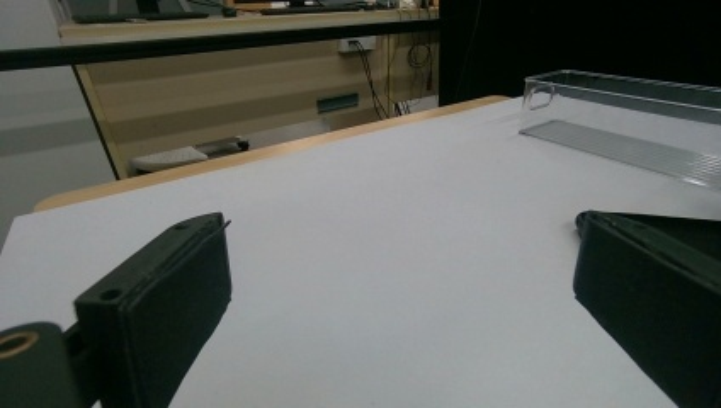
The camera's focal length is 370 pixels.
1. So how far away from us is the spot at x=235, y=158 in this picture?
Roughly 51.5 cm
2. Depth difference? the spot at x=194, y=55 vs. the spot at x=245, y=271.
Roughly 101.0 cm
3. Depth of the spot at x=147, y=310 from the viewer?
Roughly 6.2 cm
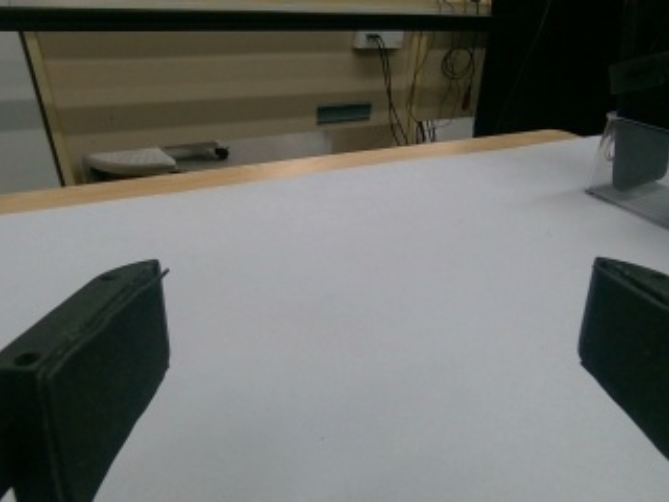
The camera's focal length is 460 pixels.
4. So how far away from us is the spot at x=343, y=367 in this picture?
Roughly 22.2 cm
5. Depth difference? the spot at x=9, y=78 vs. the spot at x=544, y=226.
Roughly 73.8 cm
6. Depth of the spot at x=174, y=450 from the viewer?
Roughly 17.7 cm
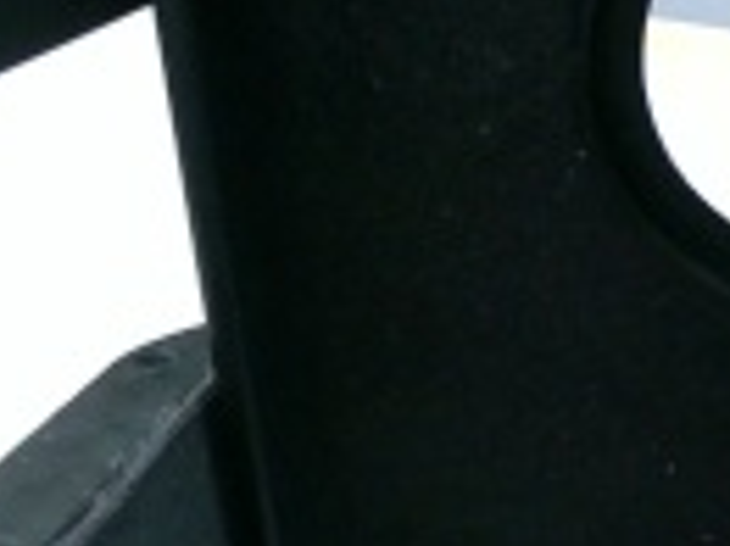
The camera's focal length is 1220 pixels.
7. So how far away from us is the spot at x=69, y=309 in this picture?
Roughly 39.1 cm
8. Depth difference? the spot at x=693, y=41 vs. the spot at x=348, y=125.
Roughly 47.6 cm
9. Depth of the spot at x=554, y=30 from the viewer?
Roughly 6.4 cm
